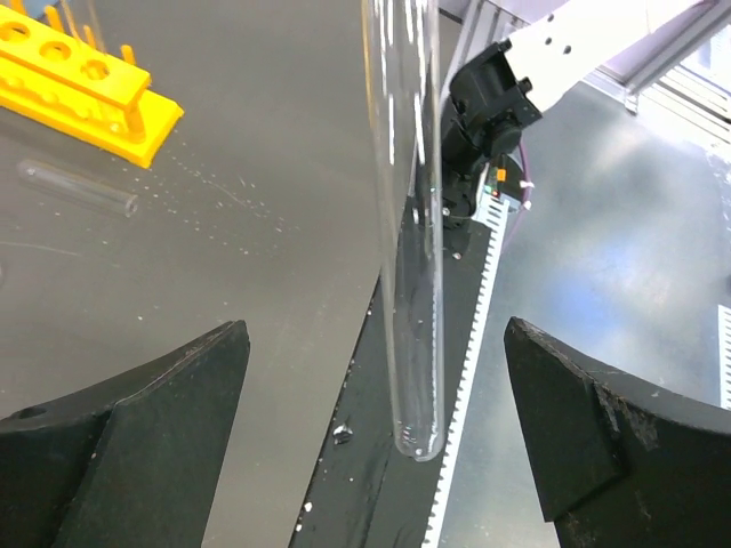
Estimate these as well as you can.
Work out how far left or right the yellow holed tube rack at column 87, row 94 is from the claw. I need it in cm. No need to be exact. Write numbers in words. left by twenty-three centimetres
How far from the camera would you say the yellow holed tube rack is, in cm? No need to be exact. Write numbers in words. thirty-six centimetres
